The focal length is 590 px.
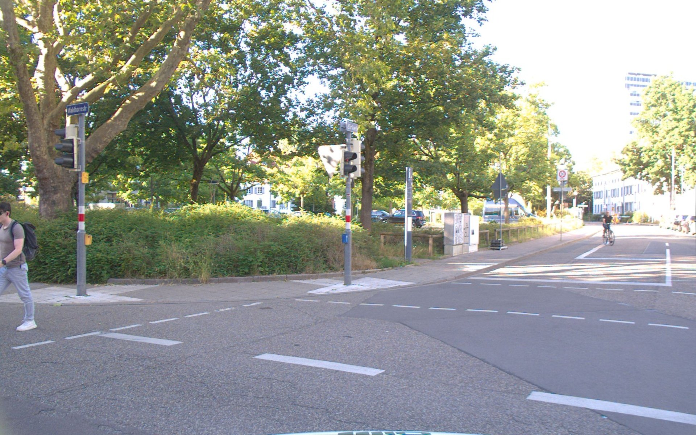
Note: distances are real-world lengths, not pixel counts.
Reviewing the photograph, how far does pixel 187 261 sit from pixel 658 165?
77747 millimetres

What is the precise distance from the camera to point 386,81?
1615 centimetres

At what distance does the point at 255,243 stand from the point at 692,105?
7492 centimetres

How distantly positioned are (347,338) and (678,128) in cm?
7844

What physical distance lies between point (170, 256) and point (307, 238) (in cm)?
330

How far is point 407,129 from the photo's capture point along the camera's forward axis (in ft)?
72.2

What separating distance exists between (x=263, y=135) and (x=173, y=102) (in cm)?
444

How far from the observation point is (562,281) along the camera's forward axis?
13816mm

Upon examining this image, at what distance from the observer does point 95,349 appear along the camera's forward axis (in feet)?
22.3

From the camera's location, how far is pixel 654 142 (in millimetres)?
77775

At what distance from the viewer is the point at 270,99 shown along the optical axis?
25.0m

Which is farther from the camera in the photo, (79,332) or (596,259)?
(596,259)

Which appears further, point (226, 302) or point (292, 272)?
point (292, 272)

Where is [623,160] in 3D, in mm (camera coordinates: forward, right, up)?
(78494, 36147, 6853)

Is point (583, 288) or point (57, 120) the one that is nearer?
point (583, 288)

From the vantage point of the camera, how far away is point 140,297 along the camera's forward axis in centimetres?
1122

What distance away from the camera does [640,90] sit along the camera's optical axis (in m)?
78.4

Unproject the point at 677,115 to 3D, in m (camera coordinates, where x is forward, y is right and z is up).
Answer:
(75.03, 41.54, 12.04)

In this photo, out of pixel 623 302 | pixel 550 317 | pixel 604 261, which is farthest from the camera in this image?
pixel 604 261

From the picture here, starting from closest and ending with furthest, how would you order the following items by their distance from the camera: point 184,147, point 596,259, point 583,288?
1. point 583,288
2. point 596,259
3. point 184,147

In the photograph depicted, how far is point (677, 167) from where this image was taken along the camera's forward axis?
250 feet

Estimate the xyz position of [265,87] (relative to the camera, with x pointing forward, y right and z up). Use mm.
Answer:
(24512, -3696, 5048)

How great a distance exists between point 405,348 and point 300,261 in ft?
24.0
